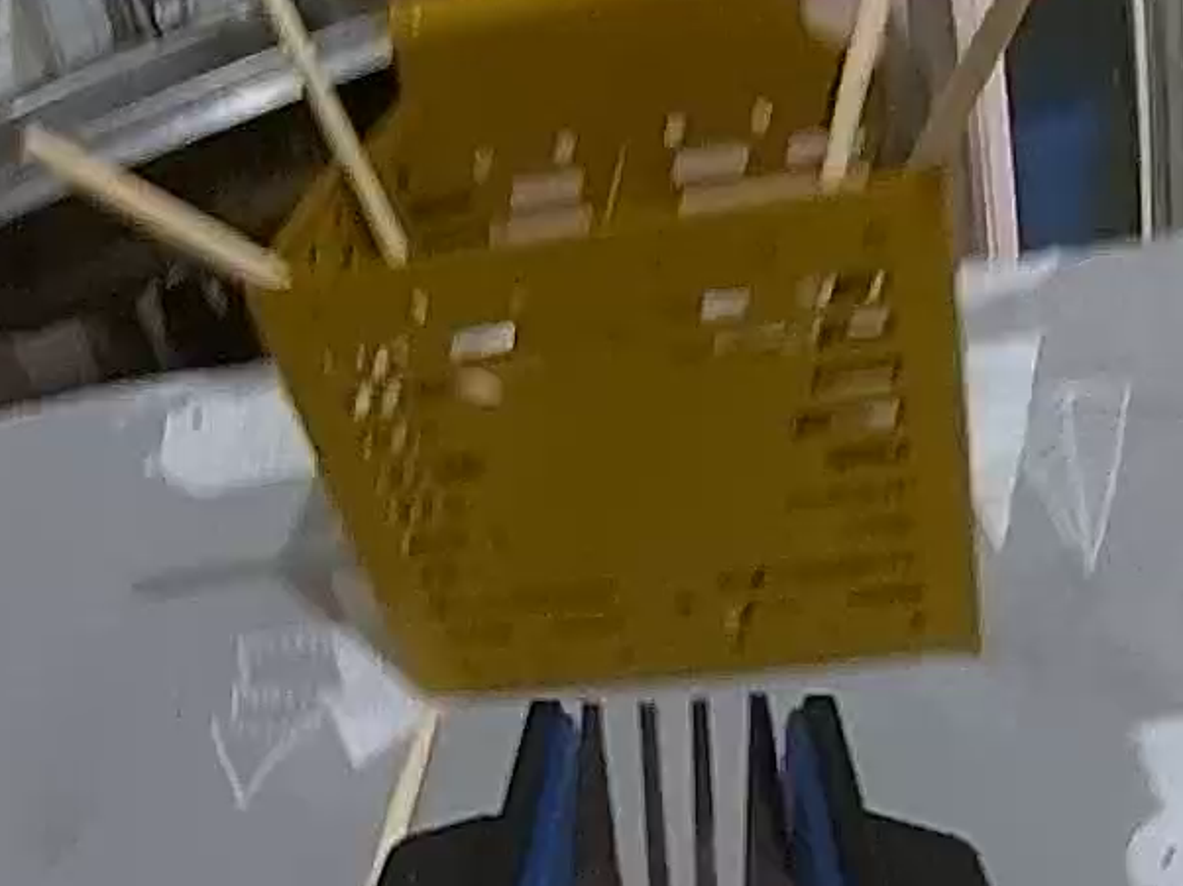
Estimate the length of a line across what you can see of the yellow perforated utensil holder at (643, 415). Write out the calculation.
Actual size ≈ 15.0 cm
Opposite edges: (270, 347), (952, 281)
Size in the image = √((952 − 270)² + (347 − 281)²) = 685 px
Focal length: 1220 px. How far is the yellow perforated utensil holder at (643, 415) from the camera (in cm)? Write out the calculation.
Depth = focal length × actual size ÷ size in the image = 1220 × 15.0 ÷ 685 = 26.7 cm
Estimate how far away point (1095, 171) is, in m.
1.515
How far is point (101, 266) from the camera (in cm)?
104.3
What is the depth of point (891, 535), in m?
0.281
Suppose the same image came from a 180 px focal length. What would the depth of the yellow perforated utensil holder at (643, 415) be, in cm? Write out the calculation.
Depth = focal length × actual size ÷ size in the image = 180 × 15.0 ÷ 685 = 3.9 cm
